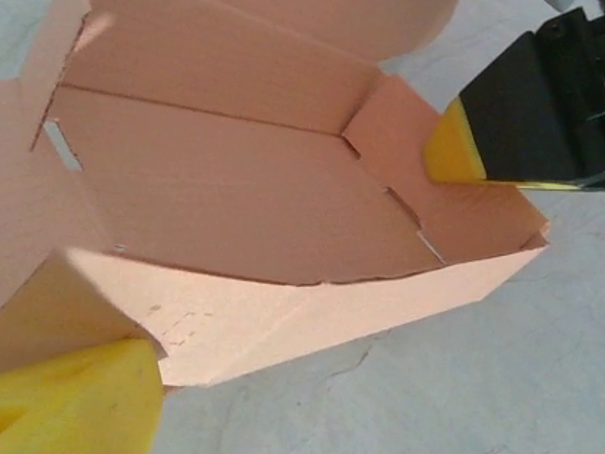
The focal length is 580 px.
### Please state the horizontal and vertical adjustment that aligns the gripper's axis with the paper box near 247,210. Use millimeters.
Left 46mm and down 26mm

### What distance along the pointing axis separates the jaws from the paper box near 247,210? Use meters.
About 0.090m

